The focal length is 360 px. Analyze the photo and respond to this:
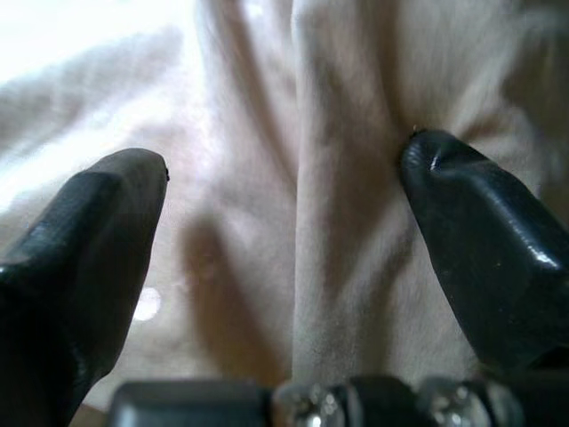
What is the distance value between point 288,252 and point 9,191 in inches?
3.82

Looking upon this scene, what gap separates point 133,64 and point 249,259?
0.262 ft

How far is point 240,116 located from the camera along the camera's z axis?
109 mm

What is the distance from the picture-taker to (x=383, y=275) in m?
0.094

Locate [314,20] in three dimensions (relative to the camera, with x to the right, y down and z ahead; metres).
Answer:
(0.008, -0.047, 0.088)

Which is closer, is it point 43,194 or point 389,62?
point 389,62

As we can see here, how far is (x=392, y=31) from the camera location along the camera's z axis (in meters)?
0.094

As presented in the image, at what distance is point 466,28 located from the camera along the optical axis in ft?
0.314

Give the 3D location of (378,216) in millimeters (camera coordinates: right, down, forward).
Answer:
(26, 2, 95)

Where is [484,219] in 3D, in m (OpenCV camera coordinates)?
(0.037, 0.002, 0.065)

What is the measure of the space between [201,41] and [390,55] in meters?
0.060

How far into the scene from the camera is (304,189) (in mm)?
91

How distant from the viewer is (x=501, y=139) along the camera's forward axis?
9.3 centimetres

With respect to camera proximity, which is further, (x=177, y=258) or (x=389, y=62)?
(x=177, y=258)

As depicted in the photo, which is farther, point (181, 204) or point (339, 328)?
point (181, 204)

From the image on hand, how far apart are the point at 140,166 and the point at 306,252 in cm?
4.5

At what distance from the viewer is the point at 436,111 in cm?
9.3

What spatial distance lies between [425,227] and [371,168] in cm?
2.0

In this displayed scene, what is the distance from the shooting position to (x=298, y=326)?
0.315 feet

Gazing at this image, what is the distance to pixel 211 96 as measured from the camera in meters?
0.113

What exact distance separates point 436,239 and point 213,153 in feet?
0.227
